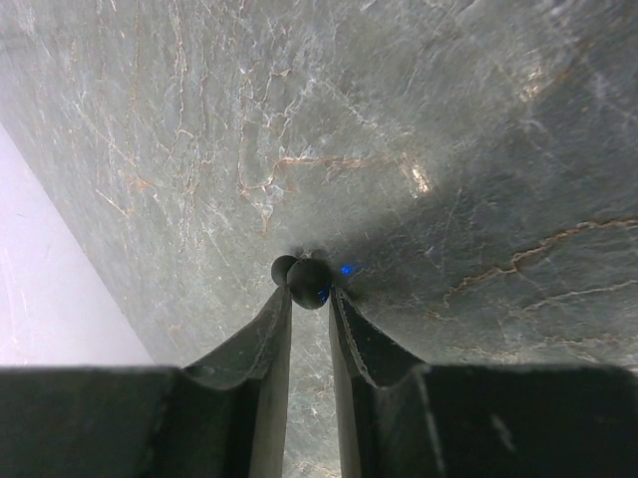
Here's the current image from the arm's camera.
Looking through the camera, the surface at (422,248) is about 110 mm away.
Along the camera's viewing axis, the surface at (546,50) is 67 mm out.
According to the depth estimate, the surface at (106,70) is 211 mm from the camera.
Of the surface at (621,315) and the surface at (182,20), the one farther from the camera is the surface at (182,20).
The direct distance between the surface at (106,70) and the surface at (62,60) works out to 73 mm.
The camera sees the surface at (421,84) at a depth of 87 mm.
